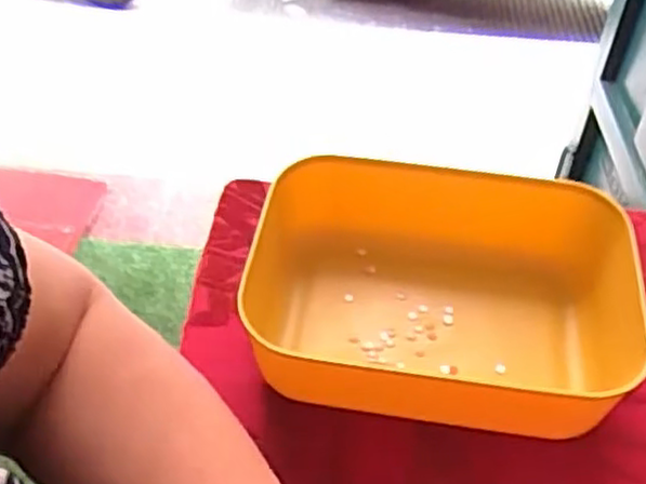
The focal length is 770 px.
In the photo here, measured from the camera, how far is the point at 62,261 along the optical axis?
0.346 metres

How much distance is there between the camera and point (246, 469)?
12.20 inches

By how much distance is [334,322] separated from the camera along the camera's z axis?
437mm

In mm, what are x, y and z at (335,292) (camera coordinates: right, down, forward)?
(7, 29, 444)

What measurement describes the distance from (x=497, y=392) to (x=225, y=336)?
151mm

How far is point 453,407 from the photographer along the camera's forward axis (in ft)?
1.193

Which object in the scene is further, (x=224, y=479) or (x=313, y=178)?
(x=313, y=178)

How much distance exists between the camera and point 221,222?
1.584 ft

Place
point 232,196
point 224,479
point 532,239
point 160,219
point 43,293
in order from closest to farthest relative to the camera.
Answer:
point 224,479 → point 43,293 → point 532,239 → point 232,196 → point 160,219

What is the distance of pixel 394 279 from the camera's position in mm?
458

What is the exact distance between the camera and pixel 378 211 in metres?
0.450

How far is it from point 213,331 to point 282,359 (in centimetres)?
8.2

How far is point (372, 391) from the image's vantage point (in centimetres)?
35.9

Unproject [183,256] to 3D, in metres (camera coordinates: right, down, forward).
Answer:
(-0.290, 0.030, 1.599)

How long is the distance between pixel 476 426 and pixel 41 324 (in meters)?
0.208

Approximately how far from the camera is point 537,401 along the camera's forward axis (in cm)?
34.4

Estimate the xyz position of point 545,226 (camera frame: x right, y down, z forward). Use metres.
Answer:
(0.126, -0.009, 0.437)

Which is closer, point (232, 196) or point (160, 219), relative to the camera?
point (232, 196)

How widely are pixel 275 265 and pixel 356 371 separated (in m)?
0.124

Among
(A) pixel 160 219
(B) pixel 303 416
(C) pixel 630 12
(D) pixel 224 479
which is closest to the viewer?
(D) pixel 224 479

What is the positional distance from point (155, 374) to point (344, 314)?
0.137m

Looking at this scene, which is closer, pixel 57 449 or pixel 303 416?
pixel 57 449

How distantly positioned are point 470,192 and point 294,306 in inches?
4.70
